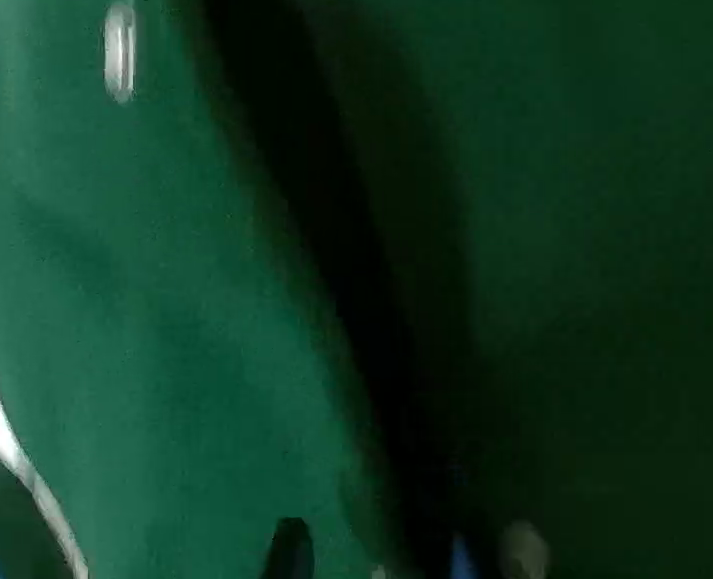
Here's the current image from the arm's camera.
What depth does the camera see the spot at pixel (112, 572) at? The spot at pixel (112, 572) sits about 0.174 m away.
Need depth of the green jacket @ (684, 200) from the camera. That's 0.076 m.
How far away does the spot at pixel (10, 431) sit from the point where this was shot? Somewhere near 0.196 m.
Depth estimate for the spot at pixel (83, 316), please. That's 0.147 m.
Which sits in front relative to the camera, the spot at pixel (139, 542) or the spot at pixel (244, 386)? The spot at pixel (244, 386) is closer.
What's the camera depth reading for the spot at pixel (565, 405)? Approximately 0.095 m.
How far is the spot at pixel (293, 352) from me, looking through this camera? About 0.106 m from the camera.
